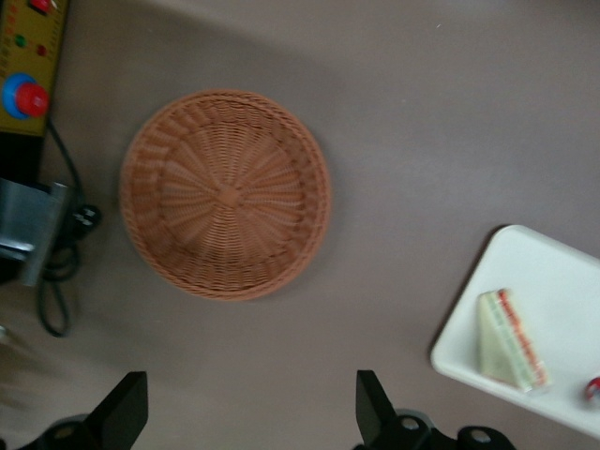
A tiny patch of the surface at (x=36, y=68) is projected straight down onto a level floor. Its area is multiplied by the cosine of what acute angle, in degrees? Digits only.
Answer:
89
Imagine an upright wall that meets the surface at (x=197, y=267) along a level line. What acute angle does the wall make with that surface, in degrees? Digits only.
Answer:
47
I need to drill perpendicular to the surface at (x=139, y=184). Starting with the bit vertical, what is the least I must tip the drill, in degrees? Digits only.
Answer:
54
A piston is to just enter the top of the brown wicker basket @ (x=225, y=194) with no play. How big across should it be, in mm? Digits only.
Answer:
275
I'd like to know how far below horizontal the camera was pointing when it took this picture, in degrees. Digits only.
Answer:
82
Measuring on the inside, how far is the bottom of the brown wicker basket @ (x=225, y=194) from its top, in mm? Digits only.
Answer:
37
